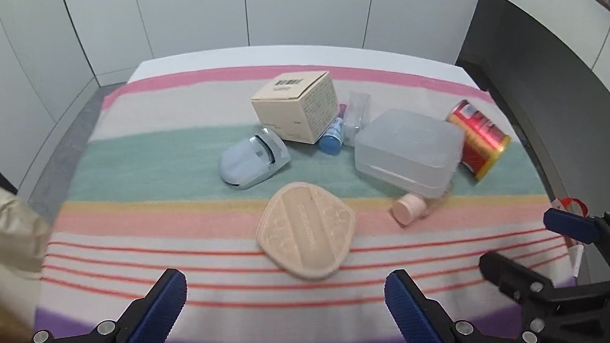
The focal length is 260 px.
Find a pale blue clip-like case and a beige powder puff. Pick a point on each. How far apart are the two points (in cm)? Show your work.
Pale blue clip-like case: at (251, 161), depth ≈ 20.3 cm
Beige powder puff: at (306, 230), depth ≈ 17.2 cm
Gap across the image ≈ 6.5 cm
Depth gap = 20.3 - 17.2 = 3.1 cm
Straight-line distance = sqrt(gap across the image^2 + depth gap^2) = sqrt(6.5^2 + 3.1^2) = 7.2 cm
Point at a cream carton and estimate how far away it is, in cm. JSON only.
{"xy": [298, 105], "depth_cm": 18.3}
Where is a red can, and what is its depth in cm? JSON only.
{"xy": [478, 137], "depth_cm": 18.4}
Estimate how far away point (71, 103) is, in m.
0.92
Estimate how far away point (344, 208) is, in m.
0.18
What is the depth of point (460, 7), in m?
0.64
